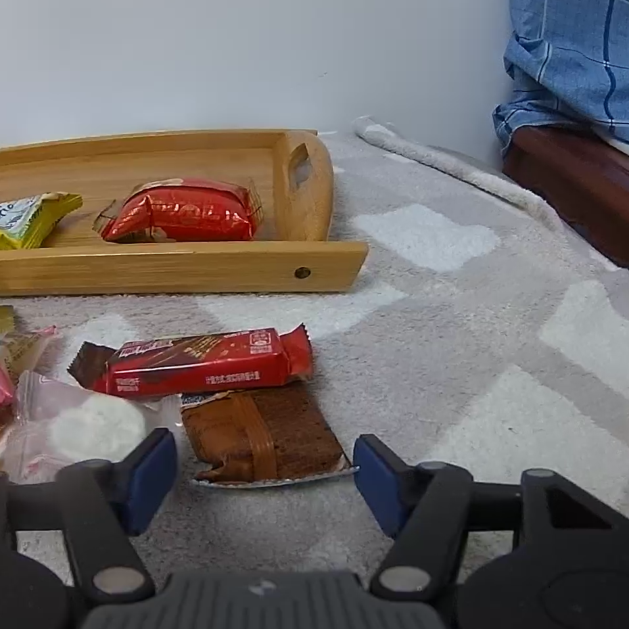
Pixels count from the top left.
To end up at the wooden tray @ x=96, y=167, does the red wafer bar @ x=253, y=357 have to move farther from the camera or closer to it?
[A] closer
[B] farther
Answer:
B
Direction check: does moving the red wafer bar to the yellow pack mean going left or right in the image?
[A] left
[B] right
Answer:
A
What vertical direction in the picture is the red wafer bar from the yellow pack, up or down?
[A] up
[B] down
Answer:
B
